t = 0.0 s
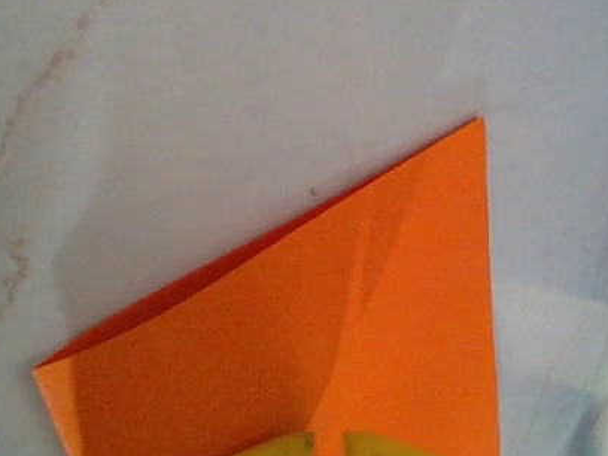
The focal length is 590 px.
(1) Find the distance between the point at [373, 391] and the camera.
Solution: Roughly 109 mm.
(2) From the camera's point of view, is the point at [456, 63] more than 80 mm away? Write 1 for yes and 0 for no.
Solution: 1
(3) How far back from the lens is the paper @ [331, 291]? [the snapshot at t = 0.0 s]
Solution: Roughly 96 mm.
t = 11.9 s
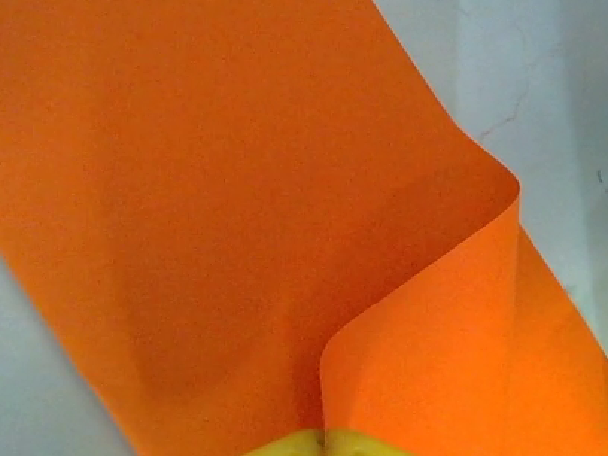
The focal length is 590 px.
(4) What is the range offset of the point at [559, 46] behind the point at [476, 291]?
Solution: Roughly 35 mm.
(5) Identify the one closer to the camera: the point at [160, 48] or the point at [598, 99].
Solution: The point at [160, 48].
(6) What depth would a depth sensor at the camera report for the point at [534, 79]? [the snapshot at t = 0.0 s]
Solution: Roughly 139 mm.
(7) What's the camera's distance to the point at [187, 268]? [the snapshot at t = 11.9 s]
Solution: Roughly 108 mm.
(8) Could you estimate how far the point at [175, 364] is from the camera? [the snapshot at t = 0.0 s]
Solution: Roughly 75 mm.
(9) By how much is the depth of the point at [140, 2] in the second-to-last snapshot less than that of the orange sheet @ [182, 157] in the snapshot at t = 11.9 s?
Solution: 49 mm.
